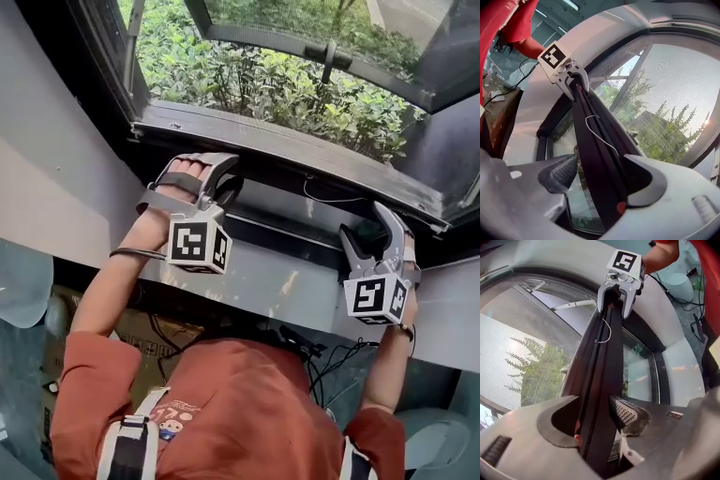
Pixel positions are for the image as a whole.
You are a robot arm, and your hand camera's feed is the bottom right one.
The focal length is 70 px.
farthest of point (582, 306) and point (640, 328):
point (640, 328)
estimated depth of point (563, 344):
45.8 centimetres
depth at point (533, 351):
30.4 centimetres
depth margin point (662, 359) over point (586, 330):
42.9 centimetres
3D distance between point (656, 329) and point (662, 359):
29.7 centimetres
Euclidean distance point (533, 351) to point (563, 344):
20.0 centimetres
